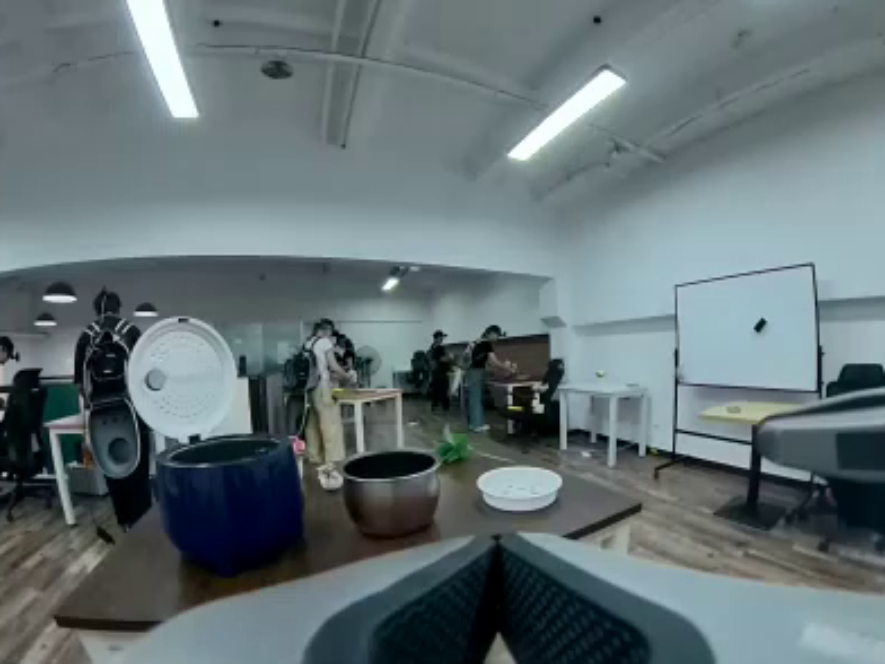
Prompt: Find the true width of the pot near (393,491).
Response: The estimated width of the pot near (393,491) is 19.3 cm.

Prompt: What is the depth value of the pot near (393,491)?
Response: Relative to the camera, the pot near (393,491) sits at a depth of 62.0 cm.

